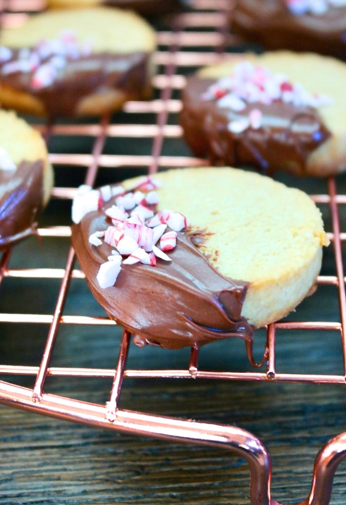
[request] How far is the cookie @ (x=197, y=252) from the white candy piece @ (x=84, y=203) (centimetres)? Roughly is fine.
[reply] Approx. 3 centimeters.
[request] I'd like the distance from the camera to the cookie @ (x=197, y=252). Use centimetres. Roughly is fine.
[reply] Approx. 18 centimeters.
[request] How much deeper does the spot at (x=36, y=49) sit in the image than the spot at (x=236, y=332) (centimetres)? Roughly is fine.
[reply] Approx. 8 centimeters.
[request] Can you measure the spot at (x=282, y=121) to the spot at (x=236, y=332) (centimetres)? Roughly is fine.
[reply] Approx. 7 centimeters.
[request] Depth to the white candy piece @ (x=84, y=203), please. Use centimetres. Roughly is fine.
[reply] Approx. 20 centimeters.
